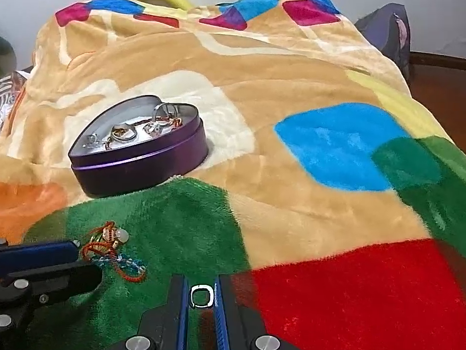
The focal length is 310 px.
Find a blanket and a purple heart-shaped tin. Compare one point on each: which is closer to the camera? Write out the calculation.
Blanket: at (354, 189), depth ~ 16.5 cm
Purple heart-shaped tin: at (146, 164), depth ~ 20.2 cm
Compare the depths: 16.5 < 20.2
Answer: blanket
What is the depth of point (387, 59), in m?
0.421
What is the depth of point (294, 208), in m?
0.165
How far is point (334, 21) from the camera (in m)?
0.522
